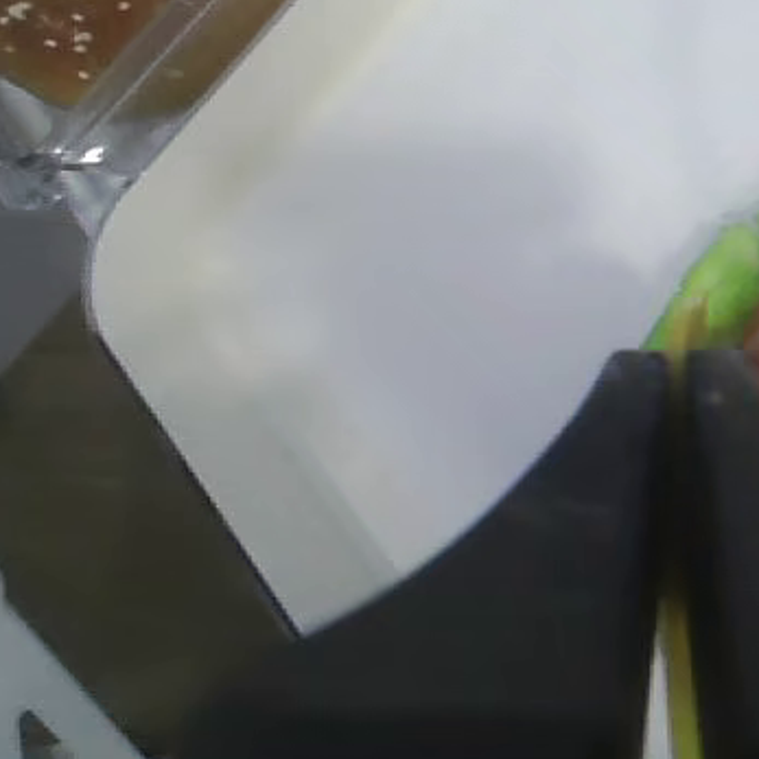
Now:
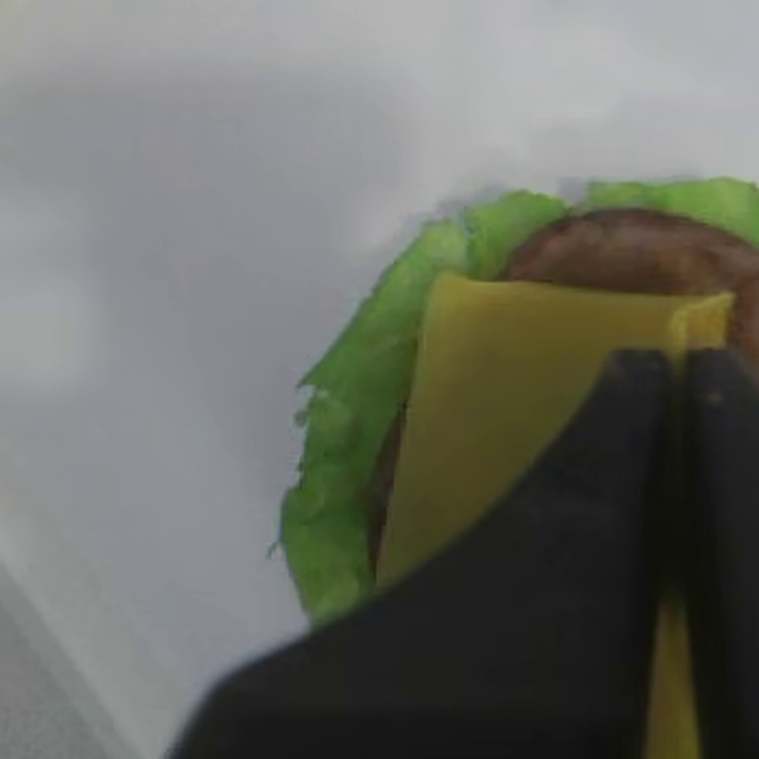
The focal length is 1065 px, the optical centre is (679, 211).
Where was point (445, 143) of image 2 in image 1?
[726, 159]
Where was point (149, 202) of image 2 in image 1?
[481, 221]
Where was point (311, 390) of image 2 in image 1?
hidden
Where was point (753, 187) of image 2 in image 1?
out of view
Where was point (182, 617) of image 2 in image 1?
hidden
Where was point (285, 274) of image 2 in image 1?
[596, 278]
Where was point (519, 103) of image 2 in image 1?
out of view
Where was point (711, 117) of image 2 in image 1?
out of view
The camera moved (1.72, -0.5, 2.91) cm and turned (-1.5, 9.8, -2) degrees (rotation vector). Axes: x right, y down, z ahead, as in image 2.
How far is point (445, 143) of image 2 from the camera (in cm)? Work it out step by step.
In image 1: (726, 159)
Lens distortion: small
Without the rotation = (726, 159) rotated by (1.5, -9.8, 2) degrees = (545, 129)
Parallax in x = 545 - 445 = 100 px
Pixels from centre = 545 - 679 = -134 px
Depth = (focal length * move right - pixels from centre * move ahead) / parallax = (1065 * 1.72 - (-134) * 2.91) / 100 = (1831.8 - (-389.94)) / 100 = 2221.74 / 100 = 22.2 cm
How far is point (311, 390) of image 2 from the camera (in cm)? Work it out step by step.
In image 1: hidden, so can't triangulate
Estimated depth ~ 19.8 cm
